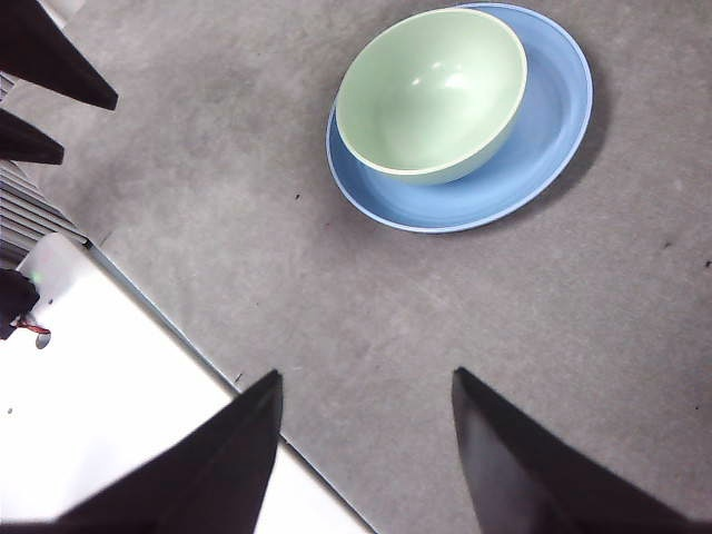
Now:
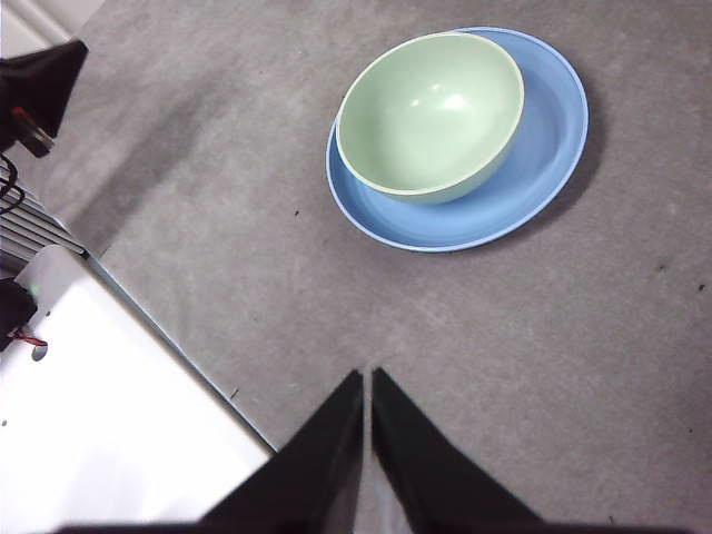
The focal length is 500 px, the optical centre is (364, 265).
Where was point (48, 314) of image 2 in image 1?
[51, 302]
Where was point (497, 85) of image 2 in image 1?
[500, 61]
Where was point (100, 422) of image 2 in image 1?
[105, 408]
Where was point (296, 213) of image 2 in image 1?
[297, 196]
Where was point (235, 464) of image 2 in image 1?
hidden
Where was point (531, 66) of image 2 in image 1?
[534, 41]
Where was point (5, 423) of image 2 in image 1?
[10, 410]
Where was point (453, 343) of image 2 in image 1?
[457, 324]
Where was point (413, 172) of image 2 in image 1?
[415, 152]
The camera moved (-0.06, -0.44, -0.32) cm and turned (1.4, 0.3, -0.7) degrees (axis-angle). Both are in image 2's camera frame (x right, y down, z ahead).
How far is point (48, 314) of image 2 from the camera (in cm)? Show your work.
In image 1: (51, 302)
Lens distortion: small
Corrected for the turn = (51, 302) rotated by (-1.4, -0.3, 0.7) degrees = (46, 311)
Parallax in y = 311 − 314 = -3 px, too small to triangulate
Depth ≈ 49.7 cm
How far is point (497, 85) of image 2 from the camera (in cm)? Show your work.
In image 1: (500, 61)
Lens distortion: small
Corrected for the turn = (500, 61) rotated by (-1.4, -0.3, 0.7) degrees = (498, 77)
Parallax in y = 77 − 85 = -8 px, too small to triangulate
Depth ≈ 36.5 cm
